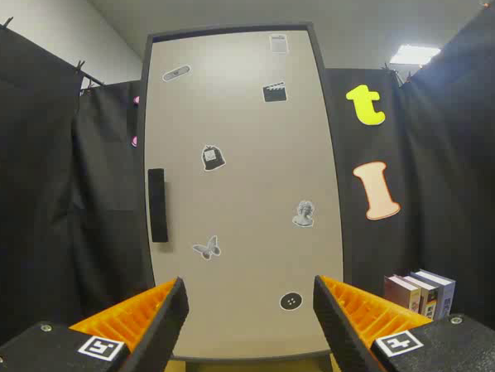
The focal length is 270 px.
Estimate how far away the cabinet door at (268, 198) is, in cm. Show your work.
Actual size ≈ 32.8 cm
Edge pixels: (149, 207), (338, 193)
Size in pixels = √((338 − 149)² + (207 − 193)²) = 190 px
Distance from the camera = focal length × actual size ÷ size in pixels = 270 × 32.8 ÷ 190 = 46.6 cm
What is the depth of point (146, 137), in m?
0.47
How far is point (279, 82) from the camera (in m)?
0.49
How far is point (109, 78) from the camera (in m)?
1.90
